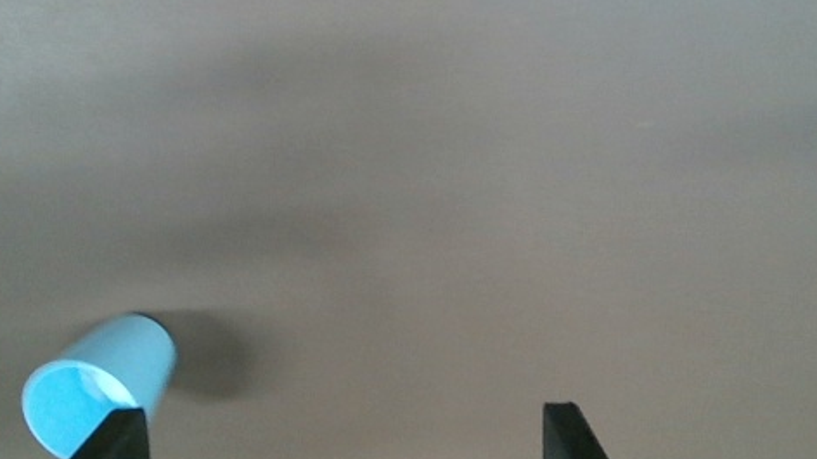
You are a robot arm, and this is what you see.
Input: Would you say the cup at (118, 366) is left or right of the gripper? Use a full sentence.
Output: With the gripper as reference, the cup at (118, 366) sits to the left.
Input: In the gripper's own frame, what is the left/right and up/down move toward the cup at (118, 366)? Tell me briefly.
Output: Go 158 mm left and 91 mm down.
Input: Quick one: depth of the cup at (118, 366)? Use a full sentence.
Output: From the lens, the cup at (118, 366) is about 414 mm away.
